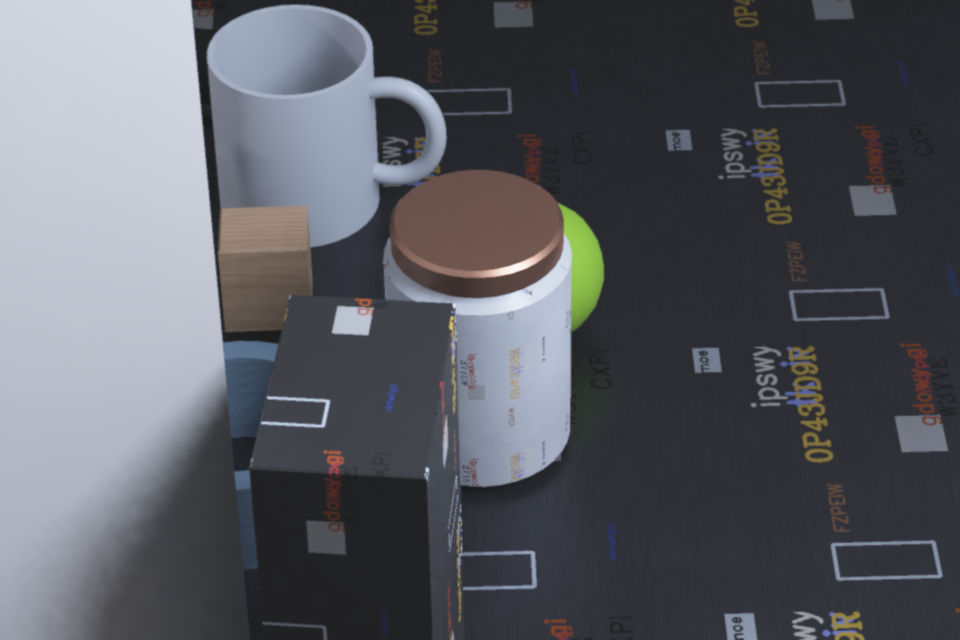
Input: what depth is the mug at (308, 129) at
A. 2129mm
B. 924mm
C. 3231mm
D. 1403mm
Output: D. 1403mm
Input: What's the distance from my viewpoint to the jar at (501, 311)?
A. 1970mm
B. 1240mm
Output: B. 1240mm
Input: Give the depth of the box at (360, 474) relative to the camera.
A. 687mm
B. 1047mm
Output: B. 1047mm
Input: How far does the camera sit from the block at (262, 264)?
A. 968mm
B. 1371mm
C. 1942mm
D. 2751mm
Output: B. 1371mm
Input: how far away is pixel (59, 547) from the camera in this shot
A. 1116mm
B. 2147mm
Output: A. 1116mm
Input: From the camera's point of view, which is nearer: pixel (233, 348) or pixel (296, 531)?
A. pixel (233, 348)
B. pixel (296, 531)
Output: B. pixel (296, 531)
